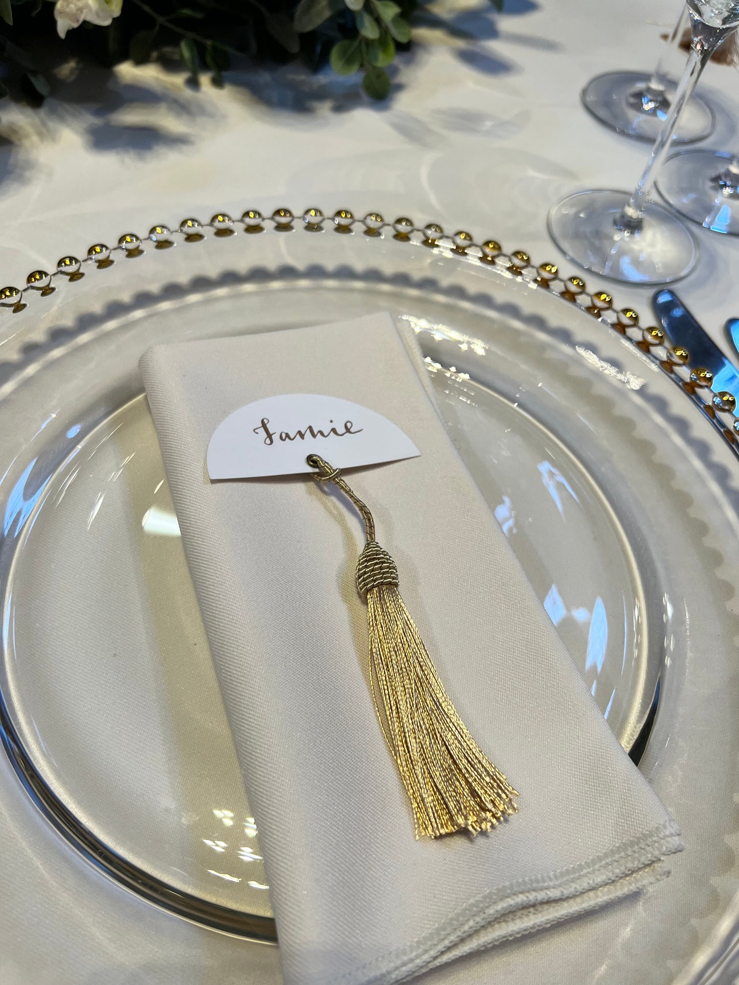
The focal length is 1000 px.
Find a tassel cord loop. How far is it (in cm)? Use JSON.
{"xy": [340, 484], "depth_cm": 32.6}
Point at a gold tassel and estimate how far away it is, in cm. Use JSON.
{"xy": [420, 703], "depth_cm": 28.2}
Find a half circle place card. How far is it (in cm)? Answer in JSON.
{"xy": [301, 436], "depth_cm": 33.3}
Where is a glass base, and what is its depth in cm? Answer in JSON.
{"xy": [623, 245], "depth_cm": 45.1}
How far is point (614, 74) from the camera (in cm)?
55.8
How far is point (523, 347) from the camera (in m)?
0.380
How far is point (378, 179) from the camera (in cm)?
46.4
